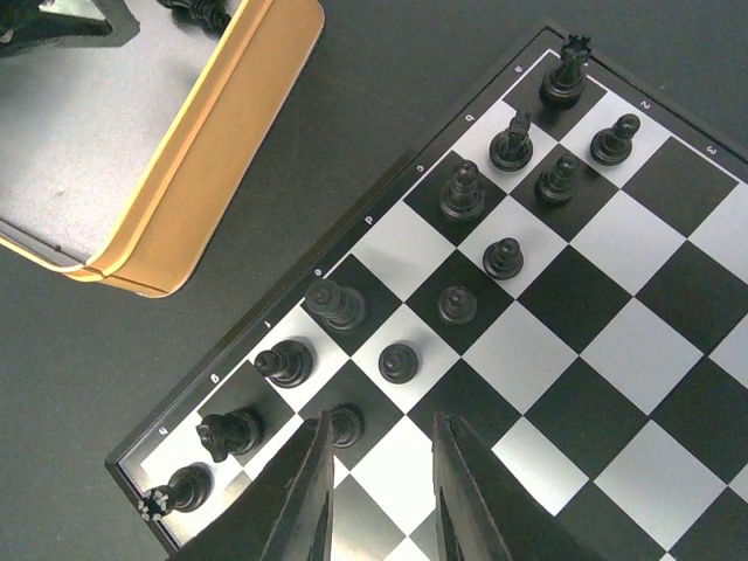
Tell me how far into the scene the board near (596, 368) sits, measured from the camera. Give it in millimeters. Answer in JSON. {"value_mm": 172}
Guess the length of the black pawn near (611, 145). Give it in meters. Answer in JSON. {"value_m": 0.021}
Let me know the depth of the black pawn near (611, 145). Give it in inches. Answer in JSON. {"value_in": 7.1}
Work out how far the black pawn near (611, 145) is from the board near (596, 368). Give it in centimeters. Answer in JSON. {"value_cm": 8.8}
